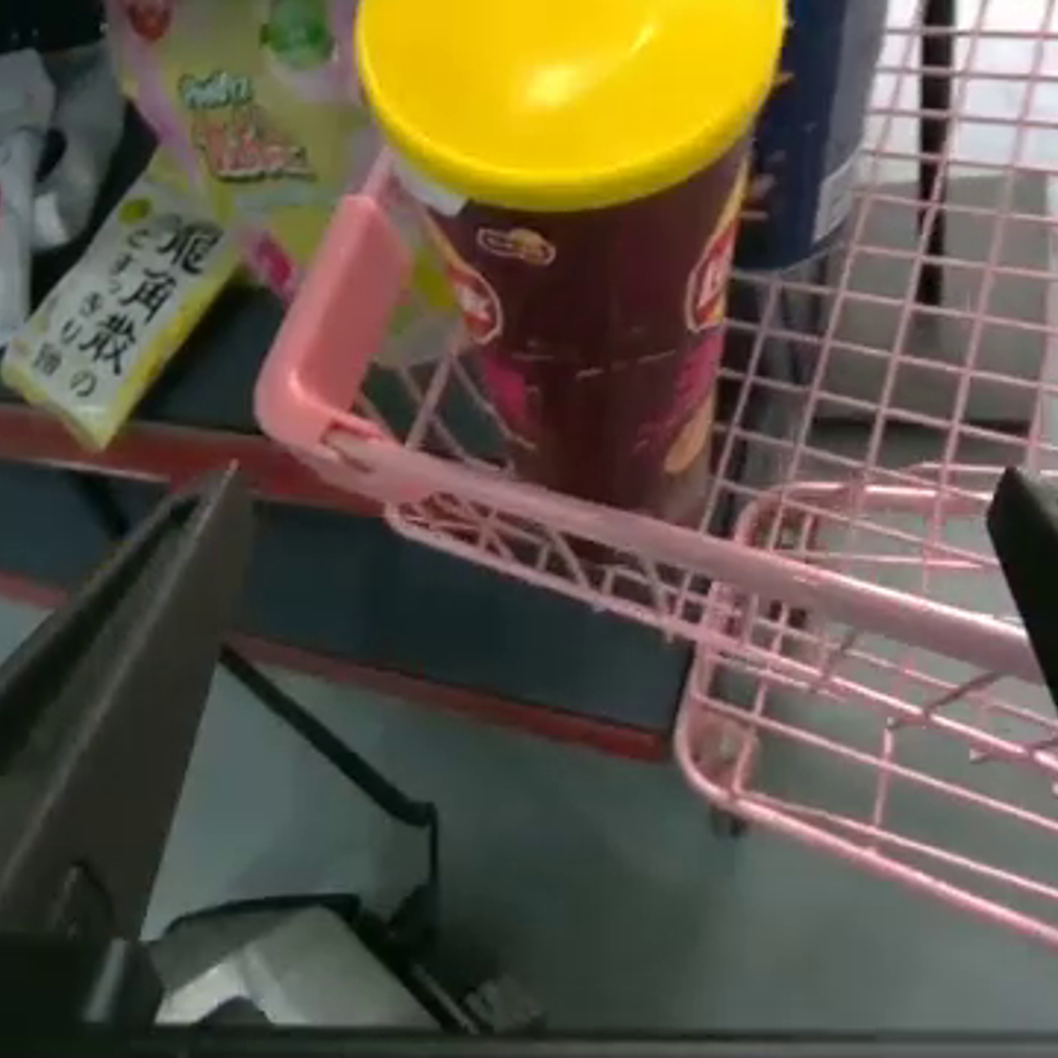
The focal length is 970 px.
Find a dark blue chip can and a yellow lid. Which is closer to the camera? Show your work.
Dark blue chip can: at (812, 127), depth ≈ 30.5 cm
Yellow lid: at (556, 104), depth ≈ 14.7 cm
Depths: 14.7 < 30.5
Answer: yellow lid
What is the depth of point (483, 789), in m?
0.974
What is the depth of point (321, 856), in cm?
98.2
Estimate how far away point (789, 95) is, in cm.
29.0
